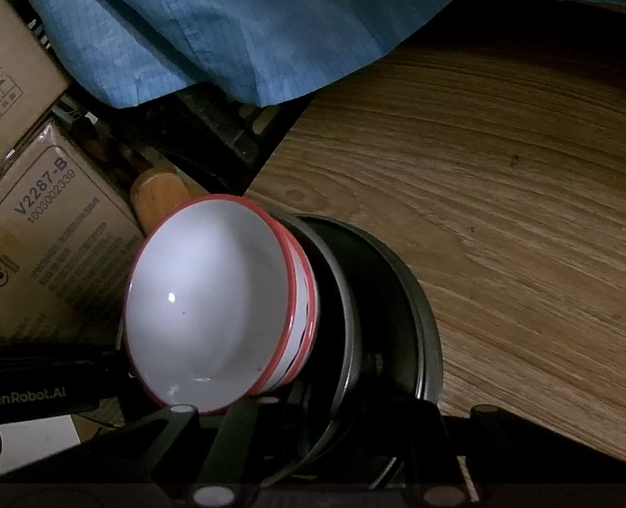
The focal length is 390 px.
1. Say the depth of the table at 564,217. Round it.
Approx. 16 cm
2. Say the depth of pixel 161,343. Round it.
Approx. 15 cm
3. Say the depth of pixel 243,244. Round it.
Approx. 14 cm
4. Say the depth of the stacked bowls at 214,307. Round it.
Approx. 15 cm
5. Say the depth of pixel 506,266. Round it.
Approx. 17 cm
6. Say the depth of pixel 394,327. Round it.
Approx. 13 cm
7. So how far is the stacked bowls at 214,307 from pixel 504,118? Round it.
Approx. 19 cm
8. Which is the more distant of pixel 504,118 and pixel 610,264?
Pixel 504,118
